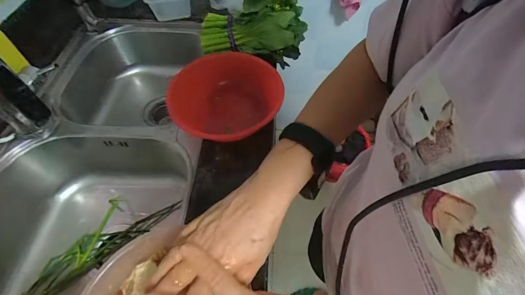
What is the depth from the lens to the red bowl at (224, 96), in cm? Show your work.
Opposite edges: (166, 94), (284, 94)
Physical size parallel to the image plane: about 23.1 cm
Apparent size = 284 - 166 = 118 px
Focal length: about 300 px
Depth = focal length * physical size / apparent size = 300 * 23.1 / 118 = 58.7 cm
